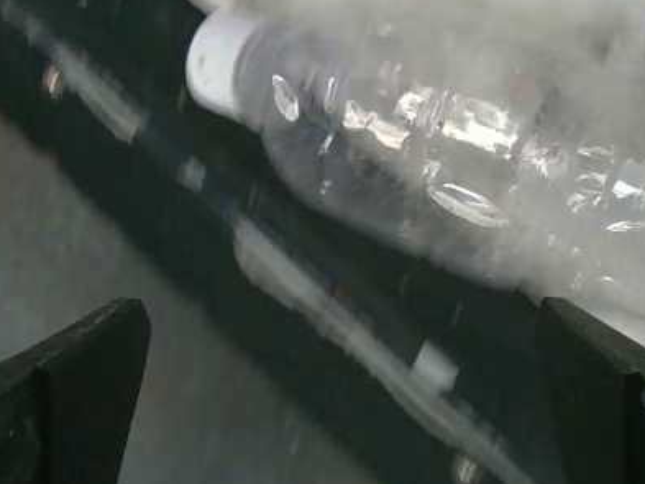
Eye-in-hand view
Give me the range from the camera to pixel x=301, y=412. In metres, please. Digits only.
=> 0.322
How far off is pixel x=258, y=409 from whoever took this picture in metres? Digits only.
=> 0.339
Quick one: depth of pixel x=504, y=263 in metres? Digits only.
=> 0.233
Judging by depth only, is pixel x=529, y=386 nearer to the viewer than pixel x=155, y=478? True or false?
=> true
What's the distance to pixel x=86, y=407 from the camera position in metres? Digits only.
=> 0.120
